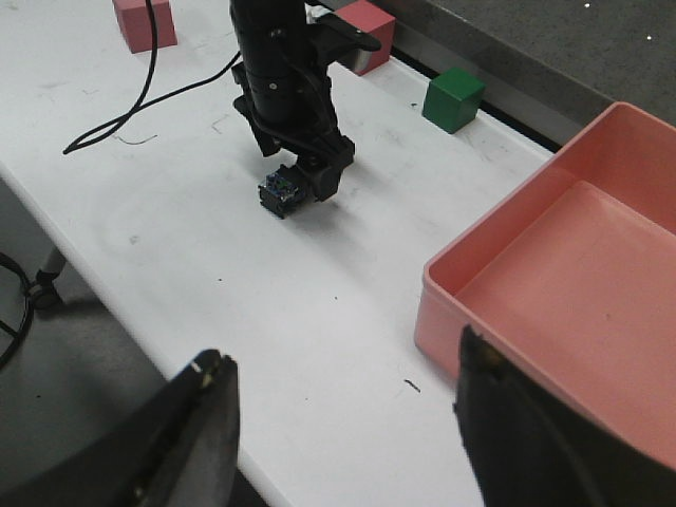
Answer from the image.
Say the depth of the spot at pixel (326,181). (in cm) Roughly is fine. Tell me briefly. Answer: It's roughly 49 centimeters from the lens.
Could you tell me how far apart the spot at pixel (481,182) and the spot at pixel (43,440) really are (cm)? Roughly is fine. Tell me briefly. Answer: About 105 centimeters apart.
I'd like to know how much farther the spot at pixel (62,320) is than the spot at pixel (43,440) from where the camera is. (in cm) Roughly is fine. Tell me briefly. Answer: Estimated 17 centimeters.
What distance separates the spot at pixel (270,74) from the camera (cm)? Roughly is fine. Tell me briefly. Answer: Maybe 41 centimeters.
